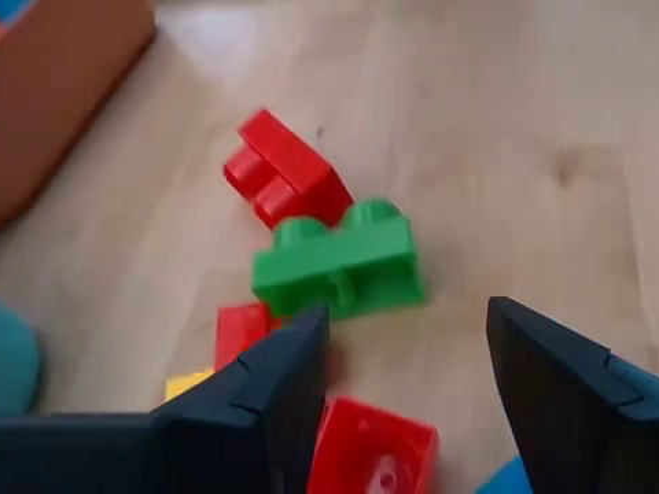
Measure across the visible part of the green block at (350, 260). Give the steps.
Actual size ≈ 6.2 cm
Opposite edges: (253, 280), (415, 247)
Size in the image = √((415 - 253)² + (280 - 247)²) = 165 px
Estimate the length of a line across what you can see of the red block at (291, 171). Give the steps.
Actual size ≈ 3.7 cm
Opposite edges: (254, 209), (313, 150)
Size in the image = √((313 - 254)² + (209 - 150)²) = 83 px
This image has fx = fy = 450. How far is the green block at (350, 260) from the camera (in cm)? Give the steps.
Distance from the camera = focal length · actual size / size in the image = 450 · 6.2 / 165 = 16.9 cm
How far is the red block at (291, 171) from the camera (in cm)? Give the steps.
Distance from the camera = focal length · actual size / size in the image = 450 · 3.7 / 83 = 20.1 cm
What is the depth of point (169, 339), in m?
0.200
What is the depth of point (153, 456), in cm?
3.7
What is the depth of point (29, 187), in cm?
27.2
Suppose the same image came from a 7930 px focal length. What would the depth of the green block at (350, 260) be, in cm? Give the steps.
Distance from the camera = focal length · actual size / size in the image = 7930 · 6.2 / 165 = 298.0 cm
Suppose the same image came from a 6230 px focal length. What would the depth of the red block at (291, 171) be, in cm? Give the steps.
Distance from the camera = focal length · actual size / size in the image = 6230 · 3.7 / 83 = 277.7 cm
